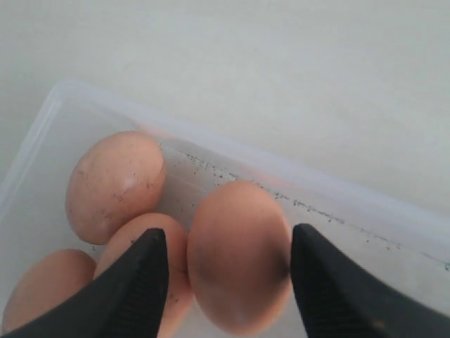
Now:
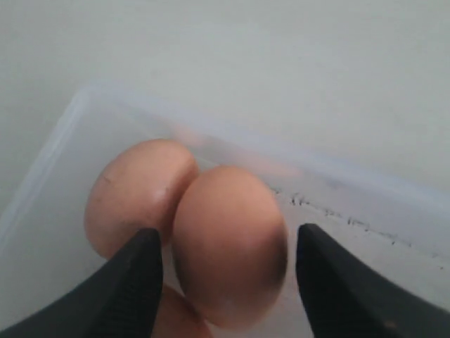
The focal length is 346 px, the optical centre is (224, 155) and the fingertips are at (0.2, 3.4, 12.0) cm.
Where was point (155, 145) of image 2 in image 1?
[126, 139]
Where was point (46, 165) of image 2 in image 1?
[29, 155]
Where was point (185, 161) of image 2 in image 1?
[155, 154]
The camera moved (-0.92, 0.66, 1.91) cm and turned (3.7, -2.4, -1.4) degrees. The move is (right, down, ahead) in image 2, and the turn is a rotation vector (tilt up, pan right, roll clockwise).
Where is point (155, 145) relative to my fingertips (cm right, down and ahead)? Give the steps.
Match in image 1: (126, 139)
Lens distortion: small
With the camera's turn undone = (126, 139) rotated by (-3.7, 2.4, 1.4) degrees = (142, 159)
Disparity in y = 159 − 145 = 14 px
Pixels from centre = 159 − 155 = 4 px
Depth = (focal length × move down − pixels from centre × move ahead) / disparity = (346 × 0.66 − 4 × 1.91) / 14 = (228.36 − 7.64) / 14 = 220.72 / 14 = 15.8 cm
Right of the camera = (x − centre x) × depth / focal length = (155 − 224) × 15.8 / 346 = -3.2 cm
Down from the camera = (y − centre y) × depth / focal length = (145 − 155) × 15.8 / 346 = -0.5 cm
Offset = (right, down, depth) − fingertips = (-3.2, -0.5, 15.8) − (0.2, 3.4, 12.0) = (-3.4, -3.9, 3.8) cm
Between the fingers? no
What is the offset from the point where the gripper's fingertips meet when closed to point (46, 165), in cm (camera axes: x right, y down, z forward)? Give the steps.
Match in image 1: (29, 155)
Lens distortion: small
With the camera's turn undone = (29, 155) rotated by (-3.7, 2.4, 1.4) degrees = (47, 173)
Disparity in y = 173 − 165 = 8 px, too small to triangulate
Depth by eye ≈ 22.8 cm
Right of the camera = (x − centre x) × depth / focal length = (46 − 224) × 22.8 / 346 = -11.7 cm
Down from the camera = (y − centre y) × depth / focal length = (165 − 155) × 22.8 / 346 = 0.7 cm
Offset = (right, down, depth) − fingertips = (-11.7, 0.7, 22.8) − (0.2, 3.4, 12.0) = (-11.9, -2.7, 10.8) cm
Between the fingers? no
